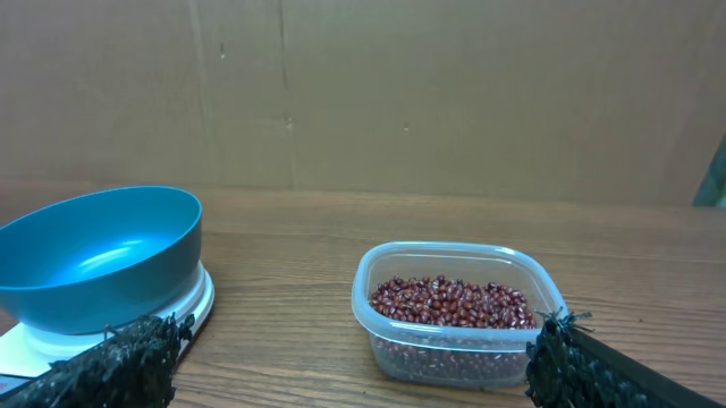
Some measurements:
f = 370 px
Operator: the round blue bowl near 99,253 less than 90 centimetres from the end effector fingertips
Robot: yes
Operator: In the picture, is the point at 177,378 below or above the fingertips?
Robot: The point at 177,378 appears below the fingertips in the picture.
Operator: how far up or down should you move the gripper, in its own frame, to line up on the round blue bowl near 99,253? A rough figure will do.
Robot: In the gripper's frame, the vertical correction needed to align with the round blue bowl near 99,253 is 0.13 metres down.
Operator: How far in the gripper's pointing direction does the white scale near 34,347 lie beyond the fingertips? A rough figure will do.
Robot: Projected onto the approach axis, the distance from the fingertips to the white scale near 34,347 comes to 0.14 metres.
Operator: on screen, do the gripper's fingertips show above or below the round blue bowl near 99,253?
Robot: The gripper's fingertips appear below the round blue bowl near 99,253 in the picture.
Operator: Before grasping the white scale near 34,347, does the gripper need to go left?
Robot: yes
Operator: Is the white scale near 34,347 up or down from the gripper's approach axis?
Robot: In the tool frame, the vertical direction toward the white scale near 34,347 is down.
